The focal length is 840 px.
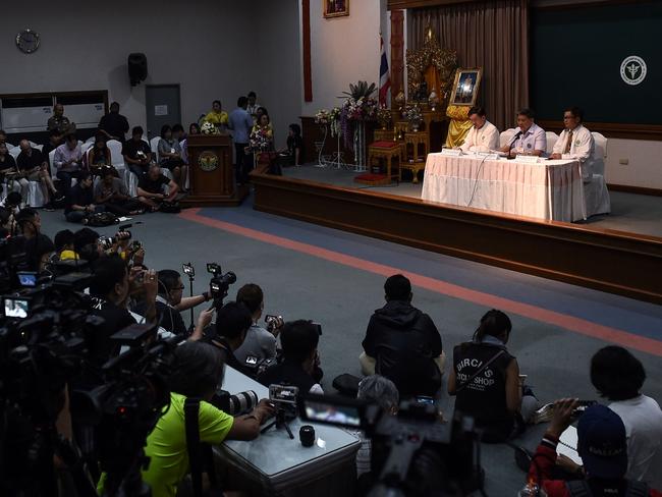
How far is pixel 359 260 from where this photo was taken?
827 centimetres

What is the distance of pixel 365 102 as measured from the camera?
1195 centimetres

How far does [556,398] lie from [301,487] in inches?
94.6

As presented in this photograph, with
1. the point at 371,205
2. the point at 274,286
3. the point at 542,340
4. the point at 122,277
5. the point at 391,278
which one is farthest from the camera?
the point at 371,205

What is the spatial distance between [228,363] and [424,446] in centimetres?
244

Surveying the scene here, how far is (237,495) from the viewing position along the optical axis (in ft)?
9.59

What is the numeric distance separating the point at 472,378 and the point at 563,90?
706 centimetres

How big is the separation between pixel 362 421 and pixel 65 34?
13.2 metres

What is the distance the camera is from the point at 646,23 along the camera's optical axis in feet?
30.7

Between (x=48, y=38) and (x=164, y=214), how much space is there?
14.4ft

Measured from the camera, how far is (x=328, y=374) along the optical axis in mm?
5301

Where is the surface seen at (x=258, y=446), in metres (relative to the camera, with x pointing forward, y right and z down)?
(3.00, -0.26, 0.71)

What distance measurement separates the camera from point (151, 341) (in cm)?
240

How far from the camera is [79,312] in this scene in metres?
2.52

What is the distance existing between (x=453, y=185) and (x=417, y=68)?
3.17 meters

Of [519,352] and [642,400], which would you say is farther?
[519,352]

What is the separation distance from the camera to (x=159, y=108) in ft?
48.1

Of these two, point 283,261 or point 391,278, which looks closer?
point 391,278

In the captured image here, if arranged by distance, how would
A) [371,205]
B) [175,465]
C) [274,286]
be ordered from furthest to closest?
[371,205]
[274,286]
[175,465]

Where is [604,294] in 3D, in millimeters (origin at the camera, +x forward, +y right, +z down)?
(6914, 2243, 380)

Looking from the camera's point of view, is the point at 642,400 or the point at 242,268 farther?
the point at 242,268

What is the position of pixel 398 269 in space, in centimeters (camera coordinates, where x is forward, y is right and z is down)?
(789, 63, 20)

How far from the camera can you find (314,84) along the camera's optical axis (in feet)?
45.6
